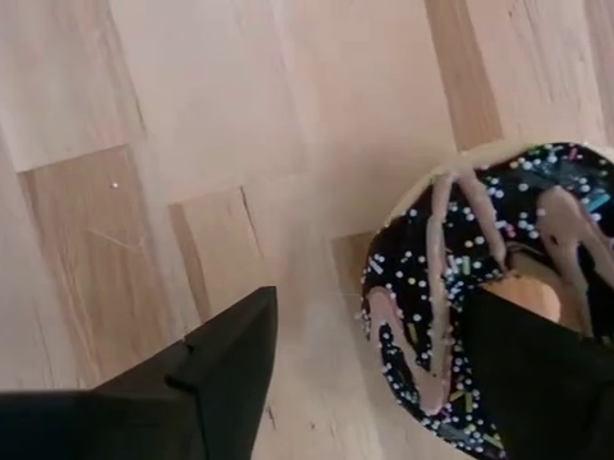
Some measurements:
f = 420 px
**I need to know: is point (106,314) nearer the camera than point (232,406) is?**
No

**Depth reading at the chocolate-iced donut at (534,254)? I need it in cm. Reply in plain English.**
From where the picture was taken, the chocolate-iced donut at (534,254) is about 8.6 centimeters away.

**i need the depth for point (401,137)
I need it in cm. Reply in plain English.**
The scene depth at point (401,137) is 12.1 centimeters.

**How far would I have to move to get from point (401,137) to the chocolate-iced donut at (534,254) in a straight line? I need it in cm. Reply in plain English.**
distance from point (401,137) to the chocolate-iced donut at (534,254) is roughly 5.2 centimeters

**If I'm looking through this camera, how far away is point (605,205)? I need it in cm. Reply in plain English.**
Point (605,205) appears at a camera distance of 7.9 centimeters.

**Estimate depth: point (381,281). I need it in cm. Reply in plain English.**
The picture puts point (381,281) at a depth of 9.5 centimeters.

